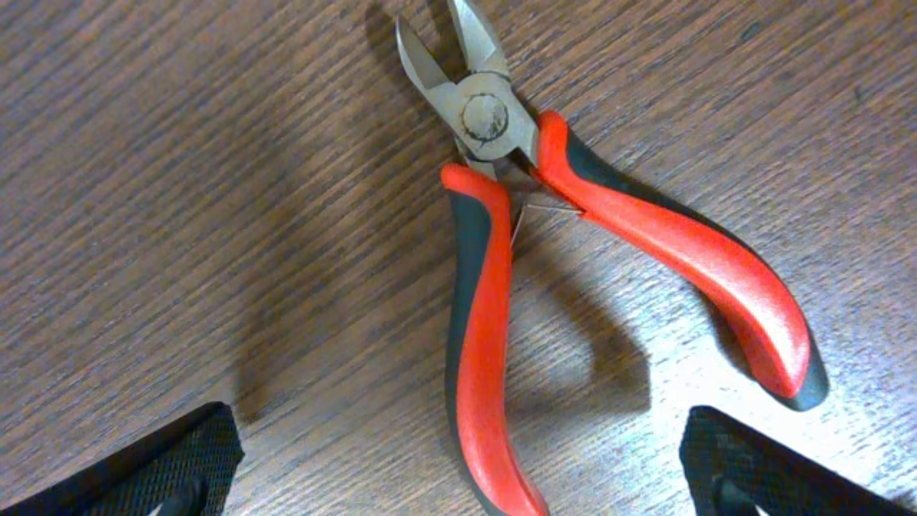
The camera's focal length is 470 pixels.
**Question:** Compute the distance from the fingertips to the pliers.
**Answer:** 61 millimetres

